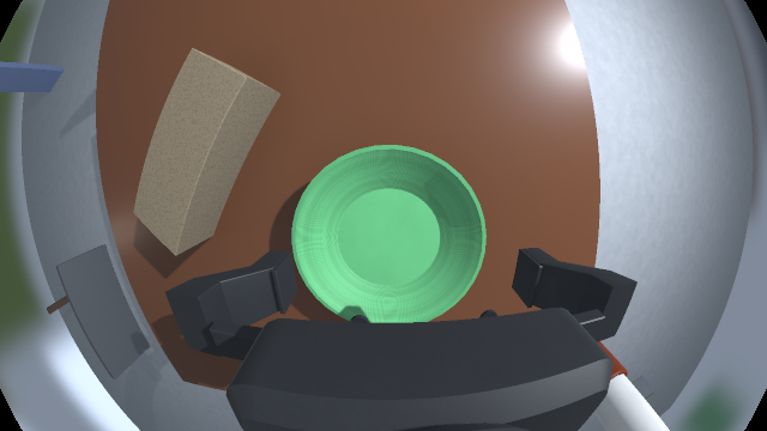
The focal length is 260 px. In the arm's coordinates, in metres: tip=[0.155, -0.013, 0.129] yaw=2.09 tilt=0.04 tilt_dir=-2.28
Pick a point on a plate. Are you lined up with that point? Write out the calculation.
Plate: at (388, 235)
Going straight down, the gripper lands at: (401, 225)
Offset right in the picture: about -0.009 m
Offset up in the picture: about -0.008 m
Picture right, in the arm's axes = (cos(yaw), sin(yaw)) = (cos(2.09), sin(2.09)) = (-0.496, 0.868)
Picture up, in the arm's axes = (-sin(yaw), cos(yaw)) = (-0.868, -0.496)
Move = offset right * picture right + offset up * picture up = -0.009 * (-0.496, 0.868) + (-0.008) * (-0.868, -0.496) = (0.011, -0.004) m
Target = tip + move = (0.155, -0.013) + (0.011, -0.004) = (0.166, -0.017) m
Distance to move = sqrt(0.011^2 + (-0.004)^2) = 0.012 m
Lined up (within 0.02 m)? 0.012 < 0.02, so yes
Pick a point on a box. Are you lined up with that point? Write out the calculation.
Box: at (199, 150)
Going straight down, the gripper lands at: (401, 225)
Offset right in the picture: about -0.132 m
Offset up in the picture: about 0.065 m
Picture right, in the arm's axes = (cos(yaw), sin(yaw)) = (cos(2.09), sin(2.09)) = (-0.496, 0.868)
Picture up, in the arm's axes = (-sin(yaw), cos(yaw)) = (-0.868, -0.496)
Move = offset right * picture right + offset up * picture up = -0.132 * (-0.496, 0.868) + 0.065 * (-0.868, -0.496) = (0.009, -0.147) m
Target = tip + move = (0.155, -0.013) + (0.009, -0.147) = (0.164, -0.160) m
Distance to move = sqrt(0.009^2 + (-0.147)^2) = 0.147 m
Lined up (within 0.02 m)? 0.147 >= 0.02, so no
